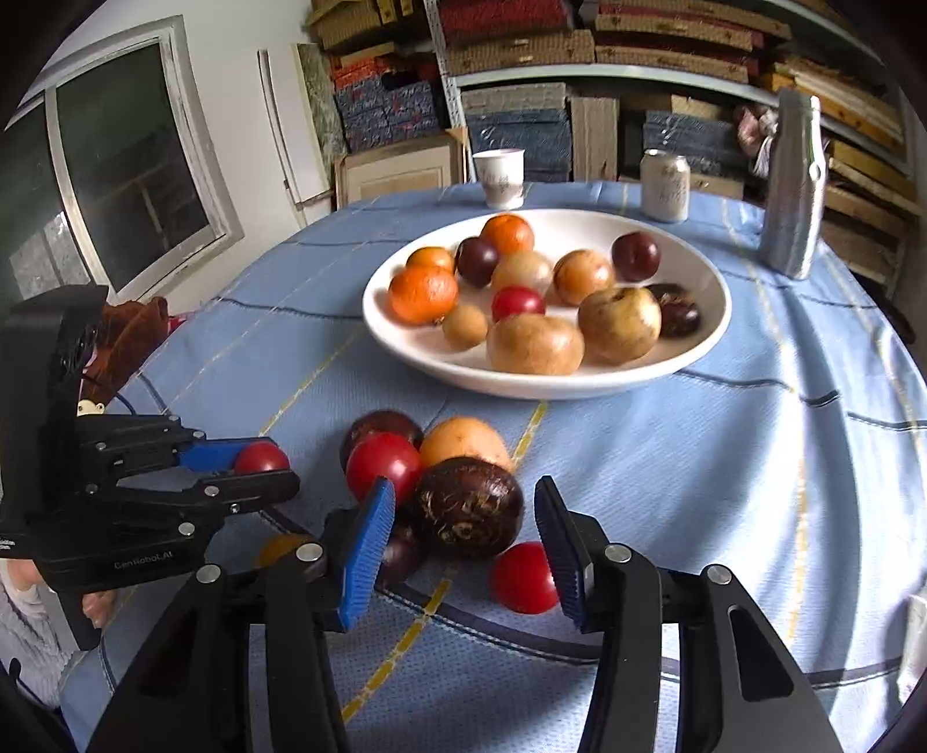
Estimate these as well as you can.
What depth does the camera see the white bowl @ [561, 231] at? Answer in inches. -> Roughly 12.0 in from the viewpoint.
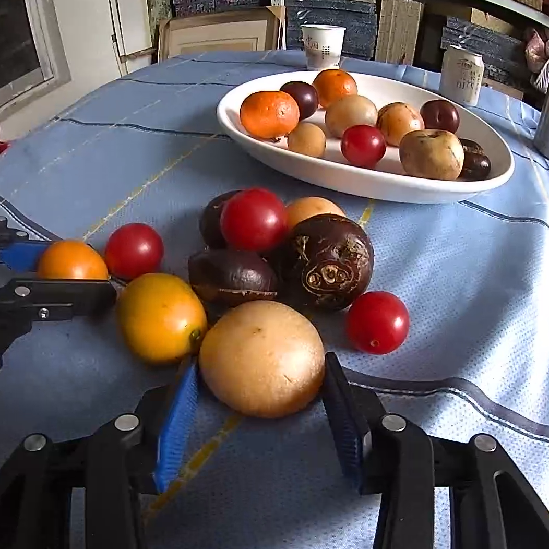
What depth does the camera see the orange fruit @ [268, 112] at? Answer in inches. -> Roughly 8.4 in from the viewpoint.
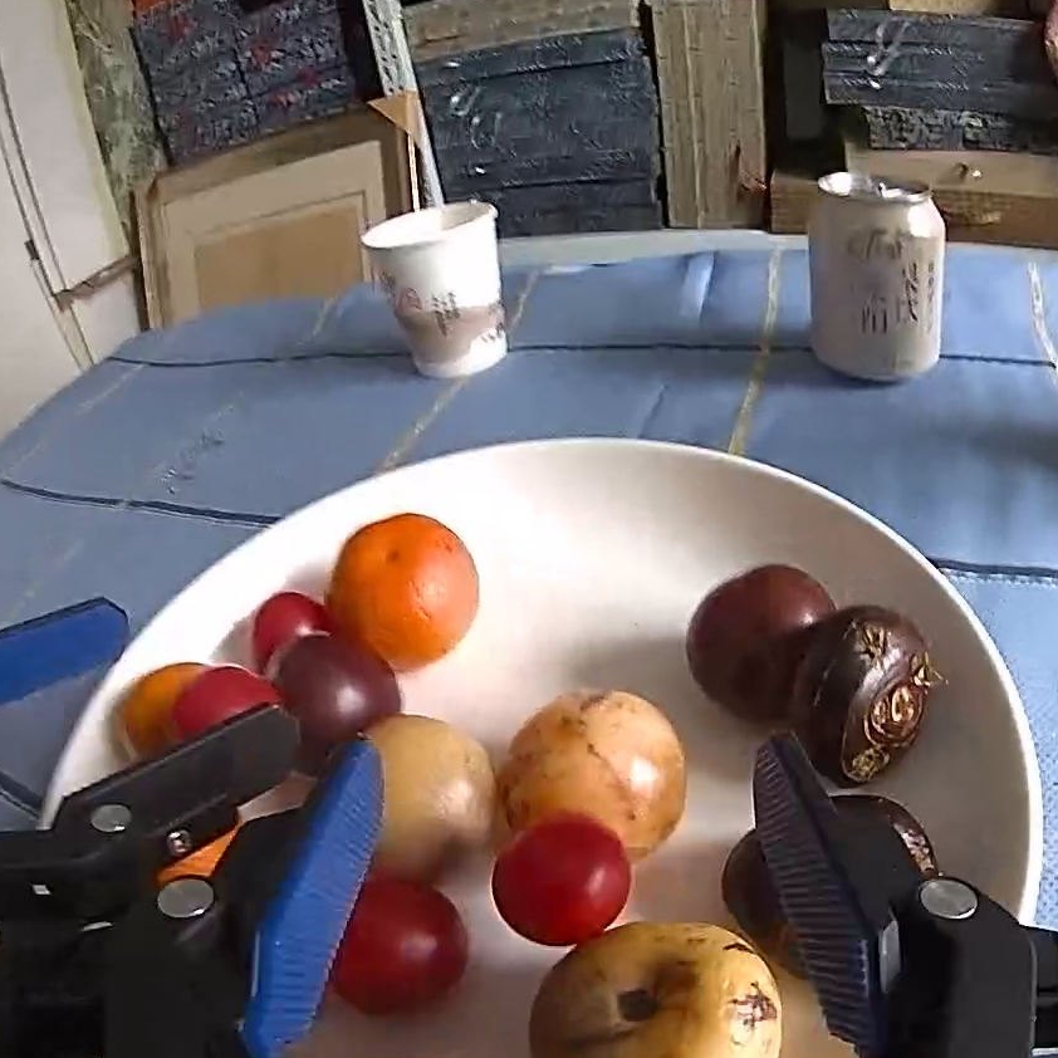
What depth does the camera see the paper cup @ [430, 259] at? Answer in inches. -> Roughly 14.3 in from the viewpoint.
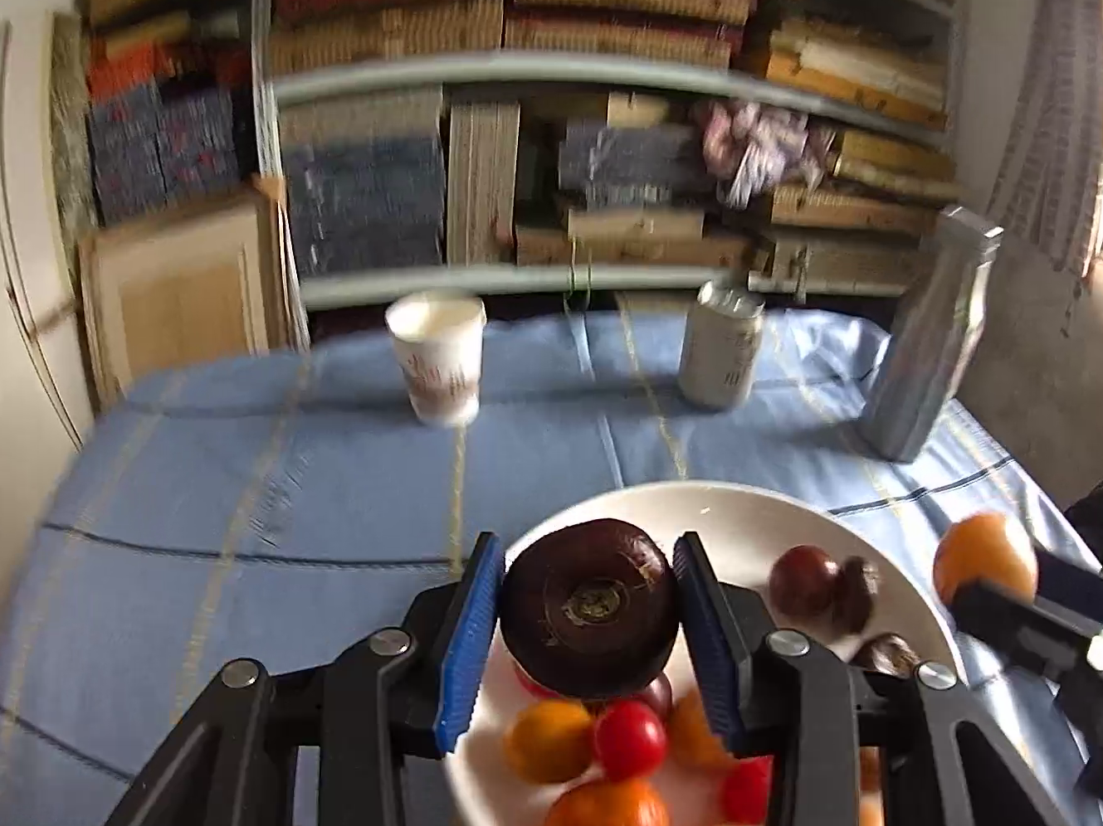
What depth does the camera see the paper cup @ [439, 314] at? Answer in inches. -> Roughly 14.6 in from the viewpoint.
